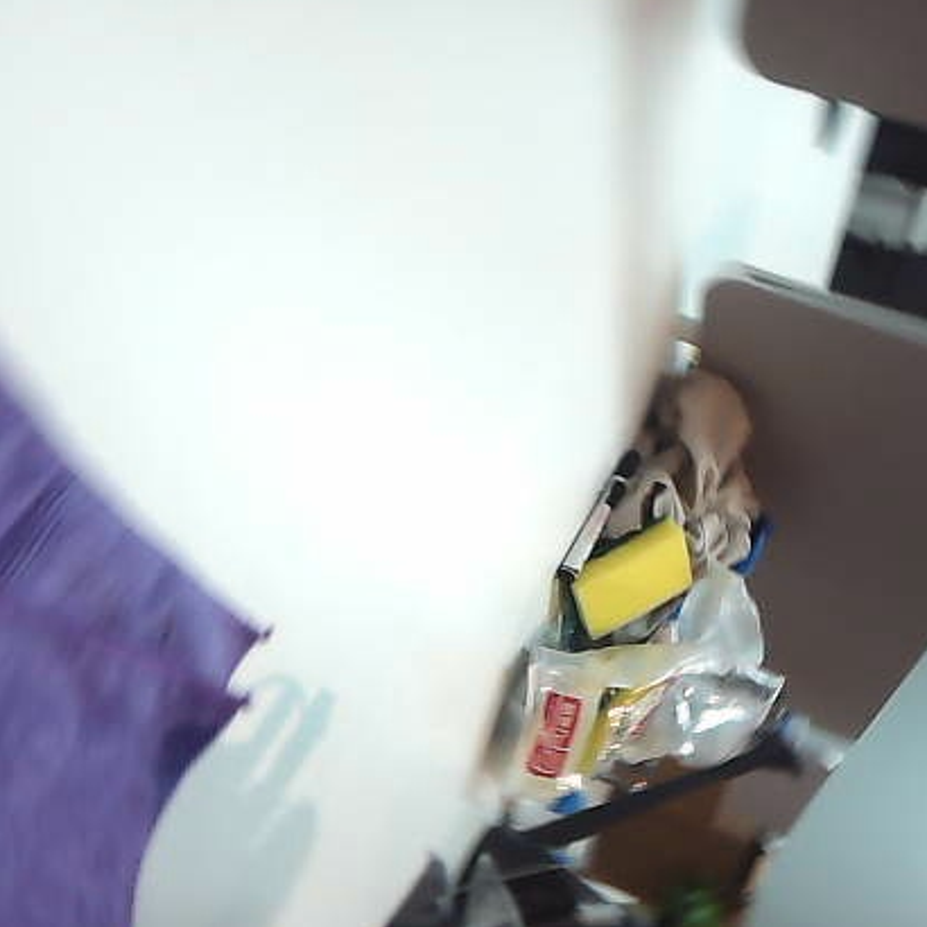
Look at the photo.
**Question:** How far is the yellow sponge at (636,577) located from the cloth at (23,670) (centimetres)? No need to be exact. Leave out the unit.
**Answer:** 62

**Question:** Give me the range from the camera to the yellow sponge at (636,577). Use centimetres. No need to be exact. Leave out the unit.
**Answer:** 86

**Question:** Find the distance between the cloth at (23,670) and the camera. Use centimetres. No need to be exact. Leave out the unit.
**Answer:** 28

**Question:** How long is the yellow sponge at (636,577) please (centimetres)? No need to be exact. Leave out the unit.
**Answer:** 11

